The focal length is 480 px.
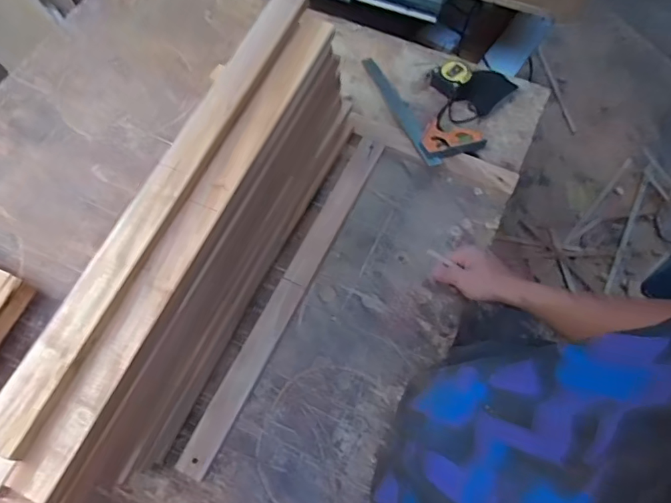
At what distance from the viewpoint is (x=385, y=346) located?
28.61 inches

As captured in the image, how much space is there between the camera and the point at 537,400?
1.168 feet

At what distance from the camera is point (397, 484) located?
1.535 ft

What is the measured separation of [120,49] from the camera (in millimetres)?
994

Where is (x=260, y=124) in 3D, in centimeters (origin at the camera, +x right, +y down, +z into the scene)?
(-8.8, -14.8, 56.1)

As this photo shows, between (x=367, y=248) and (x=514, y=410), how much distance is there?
0.460 meters

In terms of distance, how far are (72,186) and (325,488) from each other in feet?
2.149

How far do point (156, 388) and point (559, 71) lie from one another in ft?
8.161

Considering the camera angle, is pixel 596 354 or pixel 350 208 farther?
pixel 350 208

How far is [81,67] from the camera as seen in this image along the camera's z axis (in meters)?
0.979

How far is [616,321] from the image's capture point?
54.7 cm

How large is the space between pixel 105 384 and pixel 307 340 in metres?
0.339

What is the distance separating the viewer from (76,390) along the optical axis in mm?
434

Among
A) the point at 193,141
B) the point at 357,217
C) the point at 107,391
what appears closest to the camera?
the point at 107,391

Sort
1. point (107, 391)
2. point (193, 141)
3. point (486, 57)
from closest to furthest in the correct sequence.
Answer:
point (107, 391)
point (193, 141)
point (486, 57)

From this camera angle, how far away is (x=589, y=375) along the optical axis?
32.8cm

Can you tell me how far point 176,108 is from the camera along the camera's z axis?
3.062 feet

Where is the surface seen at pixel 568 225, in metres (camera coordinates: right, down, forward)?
(0.936, -0.103, 1.931)

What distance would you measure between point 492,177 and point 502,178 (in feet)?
0.064

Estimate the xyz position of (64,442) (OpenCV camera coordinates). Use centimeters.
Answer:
(-23.3, 16.5, 41.2)

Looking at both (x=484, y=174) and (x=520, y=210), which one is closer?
(x=484, y=174)

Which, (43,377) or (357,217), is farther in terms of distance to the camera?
(357,217)

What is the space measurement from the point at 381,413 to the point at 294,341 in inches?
6.51
